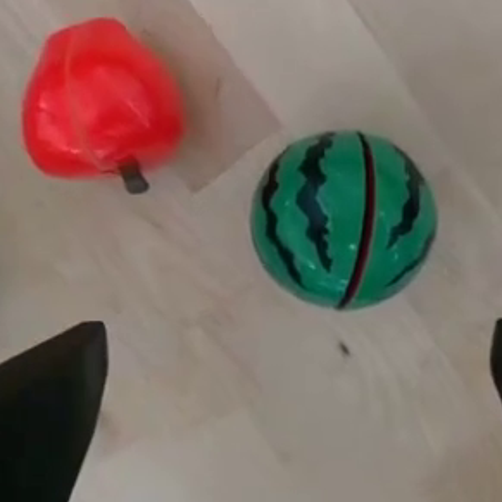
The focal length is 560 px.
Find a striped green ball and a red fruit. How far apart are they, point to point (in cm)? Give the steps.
Striped green ball: at (342, 218), depth: about 16.6 cm
Red fruit: at (100, 97), depth: about 18.5 cm
Offset in the image plane: about 8.7 cm
Depth offset = 18.5 - 16.6 = 1.9 cm
Distance = sqrt(offset in the image plane^2 + depth offset^2) = sqrt(8.7^2 + 1.9^2) = 8.9 cm
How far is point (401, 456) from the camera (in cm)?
24.6
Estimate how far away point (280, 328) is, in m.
0.244
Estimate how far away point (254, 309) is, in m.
0.245
